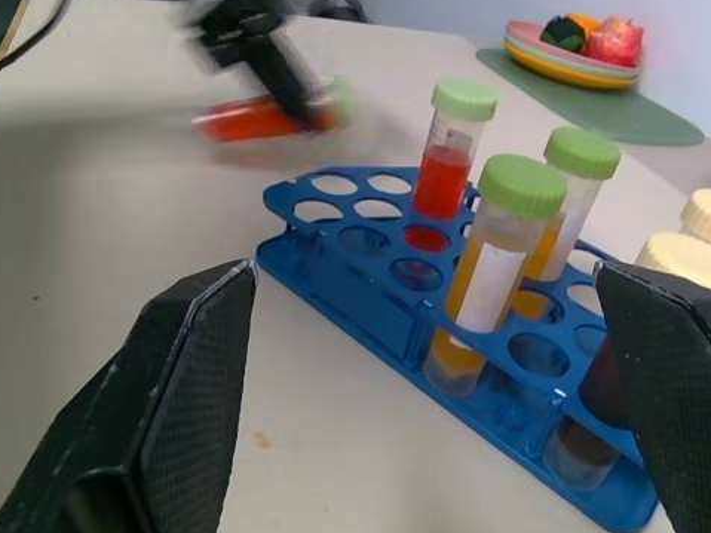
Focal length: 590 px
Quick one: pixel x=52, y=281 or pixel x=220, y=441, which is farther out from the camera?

Pixel x=52, y=281 is deeper.

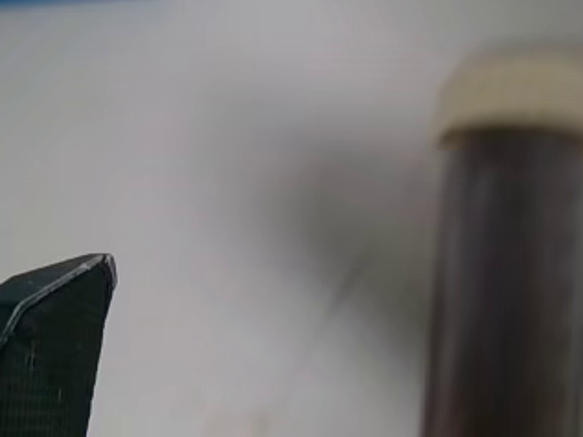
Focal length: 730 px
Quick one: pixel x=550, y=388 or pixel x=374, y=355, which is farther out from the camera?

Pixel x=374, y=355 is deeper.

